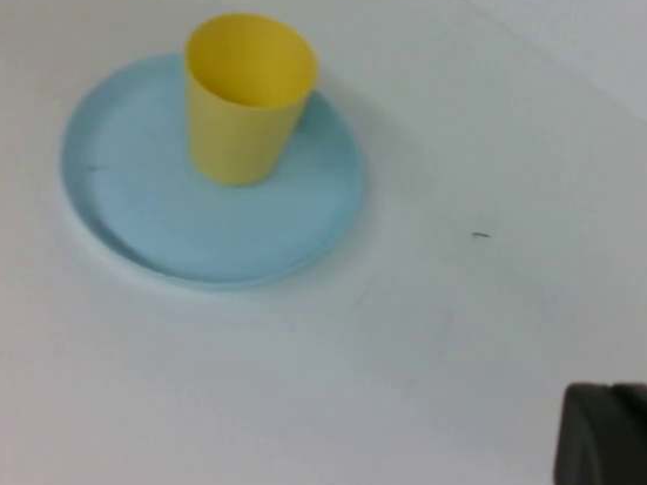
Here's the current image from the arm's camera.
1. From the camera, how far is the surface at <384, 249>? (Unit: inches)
18.3 inches, roughly.
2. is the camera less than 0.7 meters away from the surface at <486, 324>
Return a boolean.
True
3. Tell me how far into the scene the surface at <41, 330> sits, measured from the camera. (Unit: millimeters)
389 millimeters.
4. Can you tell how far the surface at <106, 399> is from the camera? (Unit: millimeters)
About 376 millimeters from the camera.
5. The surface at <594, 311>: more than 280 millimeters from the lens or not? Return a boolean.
True
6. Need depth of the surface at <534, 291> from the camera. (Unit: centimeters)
About 47.1 centimeters.
